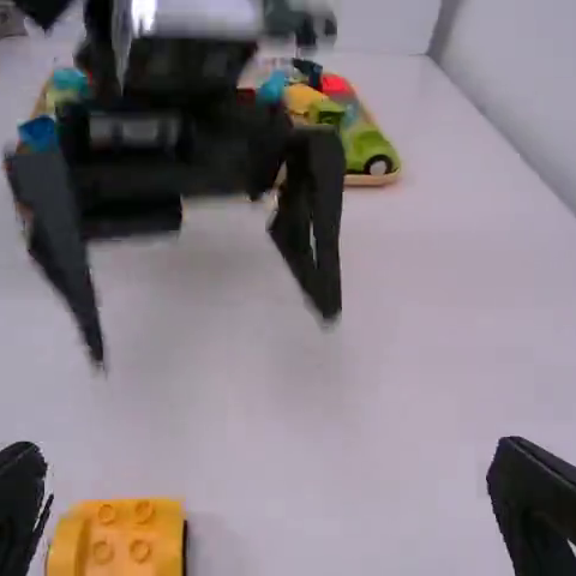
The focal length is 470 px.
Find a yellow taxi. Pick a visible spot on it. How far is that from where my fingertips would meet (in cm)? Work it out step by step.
Where the fingertips would meet: pixel (270, 466), depth ≈ 9.5 cm
Yellow taxi: pixel (124, 544), depth ≈ 20.6 cm
Ahead = object depth - fingertip depth = 20.6 - 9.5 = 11.1 cm
Right of the fingertips ≈ -6.3 cm
Down from the fingertips ≈ 7.5 cm
Total distance = √(ahead² + right² + down²) = √(11.1² + (-6.3)² + 7.5²) = 14.8 cm
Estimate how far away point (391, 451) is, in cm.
27.2
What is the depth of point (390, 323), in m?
0.344
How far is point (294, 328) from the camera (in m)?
0.333
